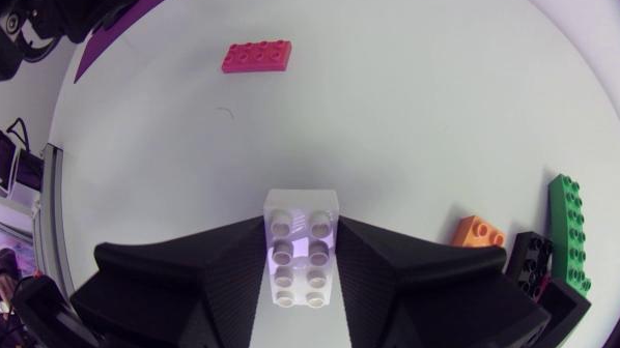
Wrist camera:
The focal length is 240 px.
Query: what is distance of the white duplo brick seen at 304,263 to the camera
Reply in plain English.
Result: It's roughly 104mm from the lens.
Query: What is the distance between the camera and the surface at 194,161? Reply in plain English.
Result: The surface at 194,161 sits about 179mm away.
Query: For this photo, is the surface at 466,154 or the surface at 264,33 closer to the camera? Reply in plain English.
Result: It looks like the surface at 466,154 is nearer.
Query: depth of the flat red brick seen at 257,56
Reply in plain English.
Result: Somewhere near 188mm.
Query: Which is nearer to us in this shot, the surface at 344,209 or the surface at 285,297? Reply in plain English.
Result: It's the surface at 285,297.
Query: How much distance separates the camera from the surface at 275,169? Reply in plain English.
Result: The surface at 275,169 sits about 167mm away.
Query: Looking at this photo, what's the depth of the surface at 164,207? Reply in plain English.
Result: The camera is 171mm from the surface at 164,207.
